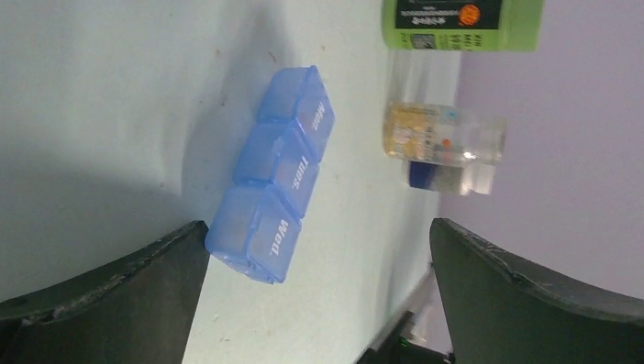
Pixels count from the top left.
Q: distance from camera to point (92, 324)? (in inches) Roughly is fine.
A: 3 in
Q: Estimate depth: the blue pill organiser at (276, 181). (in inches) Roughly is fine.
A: 6 in
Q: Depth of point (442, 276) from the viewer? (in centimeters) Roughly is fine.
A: 13 cm
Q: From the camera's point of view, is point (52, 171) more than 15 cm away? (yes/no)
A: no
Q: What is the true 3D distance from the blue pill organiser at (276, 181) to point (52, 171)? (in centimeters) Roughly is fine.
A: 7 cm
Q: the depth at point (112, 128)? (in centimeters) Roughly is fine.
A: 11 cm
